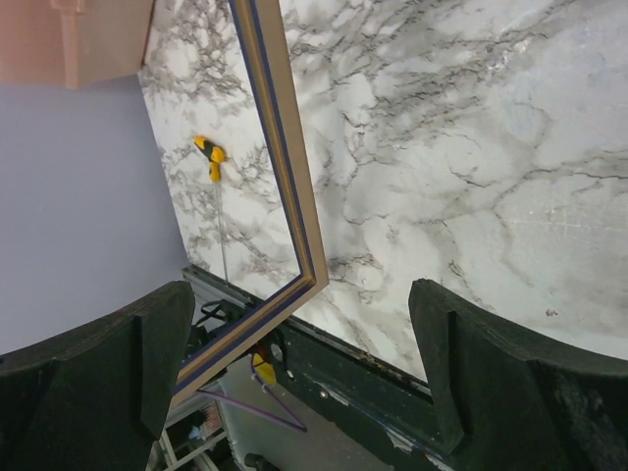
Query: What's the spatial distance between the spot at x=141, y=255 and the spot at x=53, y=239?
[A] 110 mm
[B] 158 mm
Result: B
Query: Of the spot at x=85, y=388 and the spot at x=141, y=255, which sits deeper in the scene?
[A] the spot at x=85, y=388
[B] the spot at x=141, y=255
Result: B
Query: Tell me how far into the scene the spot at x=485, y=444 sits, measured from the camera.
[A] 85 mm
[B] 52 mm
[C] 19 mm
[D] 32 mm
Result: A
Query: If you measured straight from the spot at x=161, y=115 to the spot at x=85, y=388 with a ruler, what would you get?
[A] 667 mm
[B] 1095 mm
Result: A
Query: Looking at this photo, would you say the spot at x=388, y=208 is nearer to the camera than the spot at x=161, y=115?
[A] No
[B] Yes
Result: B
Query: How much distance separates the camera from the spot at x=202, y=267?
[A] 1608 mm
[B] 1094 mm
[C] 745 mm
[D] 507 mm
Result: C
